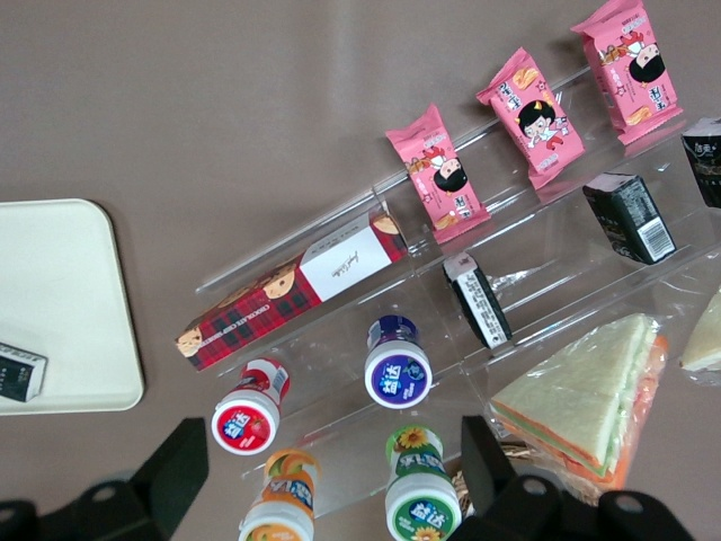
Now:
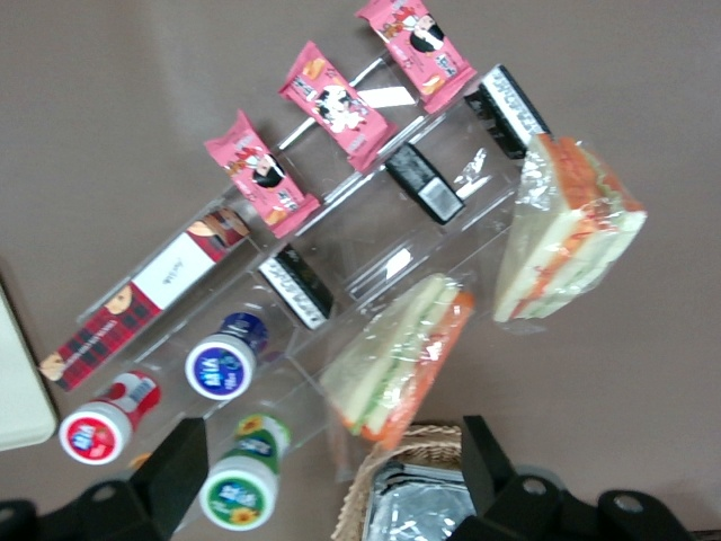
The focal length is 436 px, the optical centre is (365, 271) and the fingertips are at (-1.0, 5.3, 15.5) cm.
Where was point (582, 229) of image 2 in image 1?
out of view
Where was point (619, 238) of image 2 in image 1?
out of view
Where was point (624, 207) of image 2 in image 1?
out of view
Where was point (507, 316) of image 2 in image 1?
[702, 366]
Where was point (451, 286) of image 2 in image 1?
[654, 329]
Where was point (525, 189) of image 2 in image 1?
out of view
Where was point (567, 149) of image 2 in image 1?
out of view
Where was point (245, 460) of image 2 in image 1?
[436, 479]
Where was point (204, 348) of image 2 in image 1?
[390, 355]
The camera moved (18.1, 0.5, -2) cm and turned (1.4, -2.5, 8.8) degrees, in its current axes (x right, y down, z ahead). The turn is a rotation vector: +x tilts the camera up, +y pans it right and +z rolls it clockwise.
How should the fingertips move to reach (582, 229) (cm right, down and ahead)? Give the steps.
Match in image 1: out of view, so can't triangulate
Depth by eye ≈ 25.2 cm
Right of the camera ≈ 12.7 cm
Down from the camera ≈ -2.4 cm
From the fingertips = (right, down, depth) − fingertips = (12.7, -2.4, 25.2) − (-1.0, 5.3, 15.5) = (13.7, -7.7, 9.7) cm
Would closing now pinch that exact spot? no
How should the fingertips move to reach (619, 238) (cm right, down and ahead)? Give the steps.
Match in image 1: out of view, so can't triangulate
Depth by eye ≈ 25.3 cm
Right of the camera ≈ 14.9 cm
Down from the camera ≈ -1.9 cm
From the fingertips = (right, down, depth) − fingertips = (14.9, -1.9, 25.3) − (-1.0, 5.3, 15.5) = (15.9, -7.2, 9.8) cm
Would closing now pinch that exact spot? no
